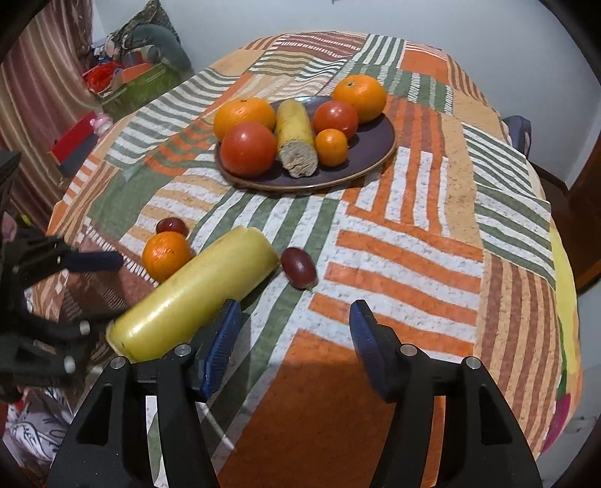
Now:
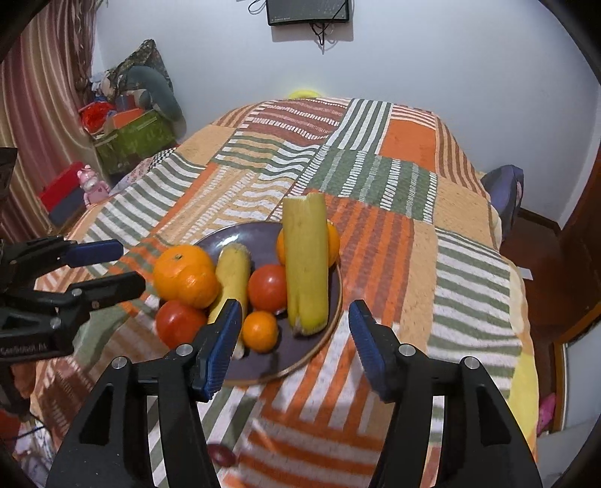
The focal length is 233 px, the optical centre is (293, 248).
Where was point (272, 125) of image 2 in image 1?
[301, 46]
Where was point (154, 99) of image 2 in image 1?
[162, 53]
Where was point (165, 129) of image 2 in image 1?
[174, 80]
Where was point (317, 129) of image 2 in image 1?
[342, 51]
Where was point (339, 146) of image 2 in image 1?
[364, 62]
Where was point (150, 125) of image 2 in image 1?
[159, 78]
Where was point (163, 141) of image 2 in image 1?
hidden
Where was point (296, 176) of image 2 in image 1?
[331, 76]
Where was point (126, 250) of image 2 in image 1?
[165, 139]
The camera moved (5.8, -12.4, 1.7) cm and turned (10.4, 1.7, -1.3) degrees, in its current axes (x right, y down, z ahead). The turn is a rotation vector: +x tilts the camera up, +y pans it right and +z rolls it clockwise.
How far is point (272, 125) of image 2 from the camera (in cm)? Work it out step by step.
Match in image 1: (301, 46)
Lens distortion: too large to triangulate
Estimated depth ~ 43.7 cm
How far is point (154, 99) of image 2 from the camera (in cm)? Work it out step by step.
Match in image 1: (162, 53)
Lens distortion: too large to triangulate
Estimated depth ~ 106.9 cm
